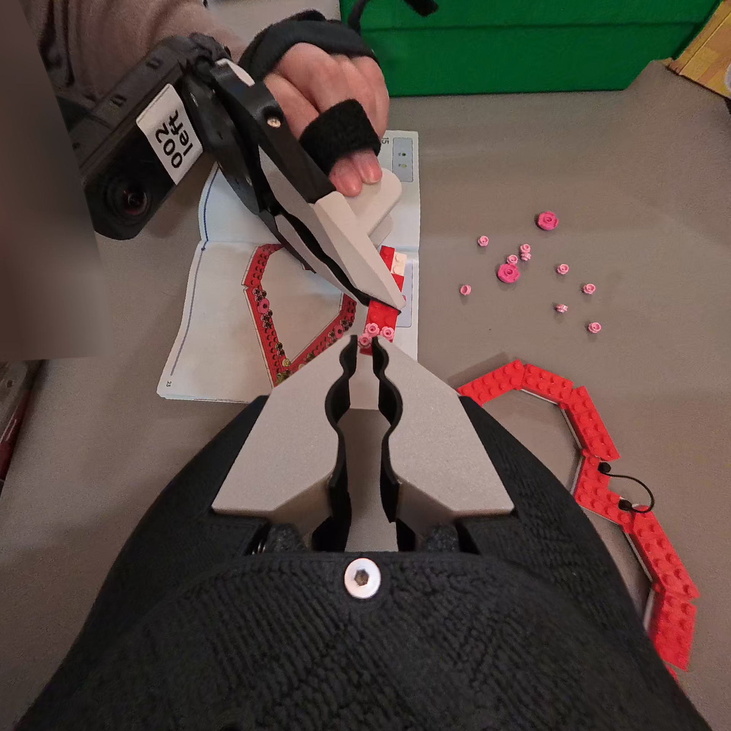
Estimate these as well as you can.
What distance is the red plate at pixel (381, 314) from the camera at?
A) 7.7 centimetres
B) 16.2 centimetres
B)
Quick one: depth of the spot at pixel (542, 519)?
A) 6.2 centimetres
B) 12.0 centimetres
A)
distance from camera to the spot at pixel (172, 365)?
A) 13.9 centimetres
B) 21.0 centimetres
B)
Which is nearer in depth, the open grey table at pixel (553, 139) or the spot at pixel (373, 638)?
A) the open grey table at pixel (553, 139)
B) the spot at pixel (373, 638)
B)
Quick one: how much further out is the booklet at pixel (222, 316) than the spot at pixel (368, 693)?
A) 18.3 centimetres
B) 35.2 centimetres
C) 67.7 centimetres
A)
